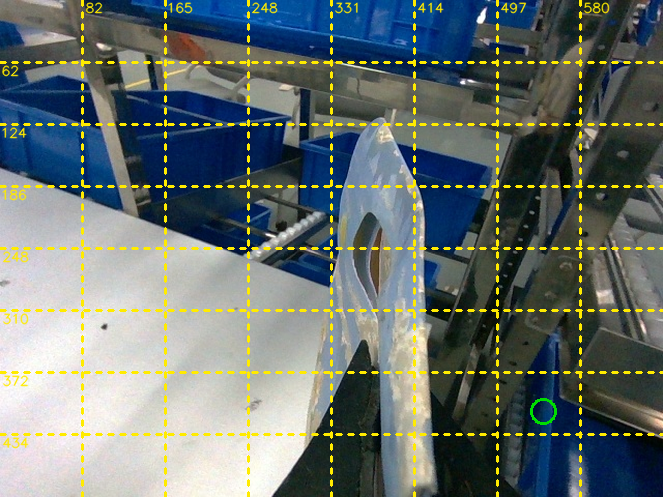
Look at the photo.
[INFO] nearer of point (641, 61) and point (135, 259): point (641, 61)
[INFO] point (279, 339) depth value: 58 centimeters
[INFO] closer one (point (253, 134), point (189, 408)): point (189, 408)
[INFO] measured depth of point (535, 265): 52 centimeters
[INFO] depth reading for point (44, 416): 48 centimeters
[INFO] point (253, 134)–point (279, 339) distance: 79 centimeters
